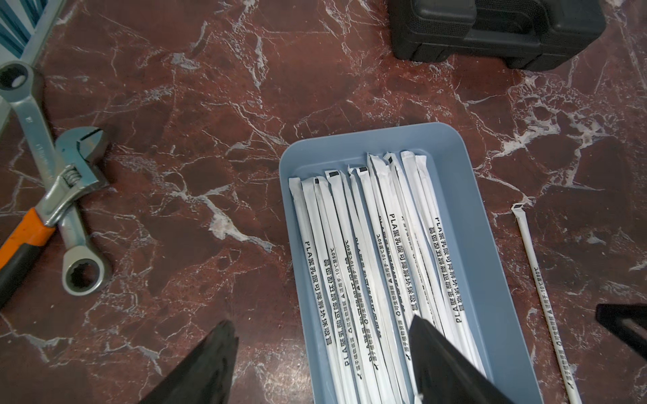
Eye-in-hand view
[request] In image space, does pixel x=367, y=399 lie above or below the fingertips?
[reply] below
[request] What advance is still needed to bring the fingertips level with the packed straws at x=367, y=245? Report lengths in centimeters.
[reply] 12.1cm
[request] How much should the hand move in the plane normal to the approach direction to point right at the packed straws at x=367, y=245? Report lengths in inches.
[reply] right by 1.8in, down by 2.0in
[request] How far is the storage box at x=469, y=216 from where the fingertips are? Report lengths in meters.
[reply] 0.203m
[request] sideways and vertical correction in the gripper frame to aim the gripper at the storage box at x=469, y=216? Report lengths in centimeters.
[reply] right by 14.8cm, down by 2.9cm
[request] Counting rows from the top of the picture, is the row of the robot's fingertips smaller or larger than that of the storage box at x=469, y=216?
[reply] larger
